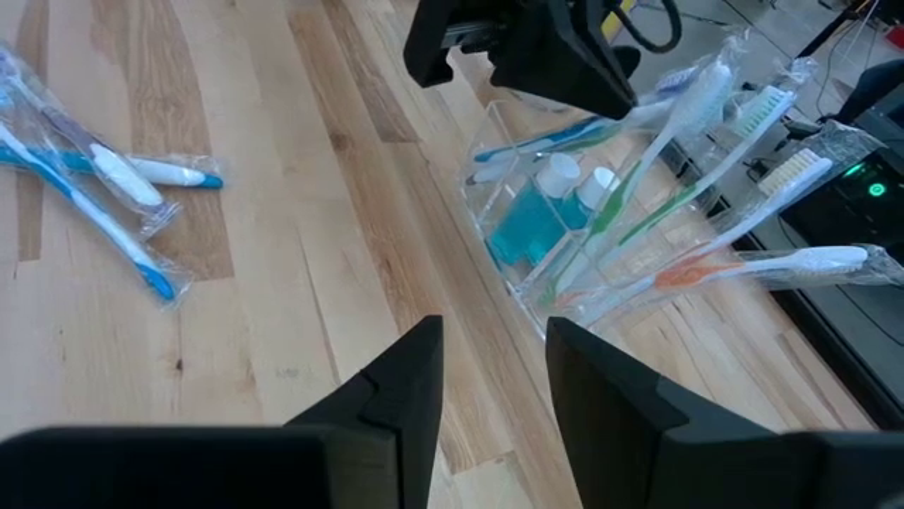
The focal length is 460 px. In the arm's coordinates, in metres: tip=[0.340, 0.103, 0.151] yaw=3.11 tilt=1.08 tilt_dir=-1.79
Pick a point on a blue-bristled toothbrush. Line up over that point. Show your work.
Blue-bristled toothbrush: at (805, 168)
Going straight down, the gripper lands at: (363, 488)
Gap right in the image ≈ 0.183 m
Gap up in the image ≈ 0.132 m
Image right, in the arm's axes = (cos(yaw), sin(yaw)) = (cos(3.11), sin(3.11)) = (-1.000, 0.032)
Image up, in the arm's axes = (-sin(yaw), cos(yaw)) = (-0.032, -1.000)
Move = gap right × image right + gap up × image up = 0.183 × (-1.000, 0.032) + 0.132 × (-0.032, -1.000) = (-0.187, -0.126) m
Target = tip + move = (0.340, 0.103) + (-0.187, -0.126) = (0.153, -0.023) m
Length of the move = √((-0.187)² + (-0.126)²) = 0.225 m
Lined up before the move (within 0.02 m)? 0.225 ≥ 0.02, so no
